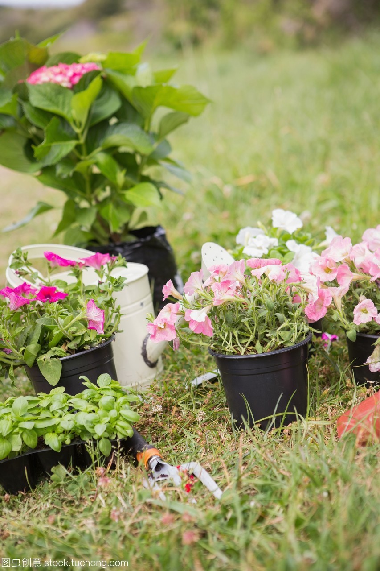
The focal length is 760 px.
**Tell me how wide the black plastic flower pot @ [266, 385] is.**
10.6 cm

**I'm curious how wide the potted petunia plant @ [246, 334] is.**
22.5 cm

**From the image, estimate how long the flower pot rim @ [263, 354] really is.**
12.7 cm

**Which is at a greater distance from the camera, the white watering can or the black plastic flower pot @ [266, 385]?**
the white watering can

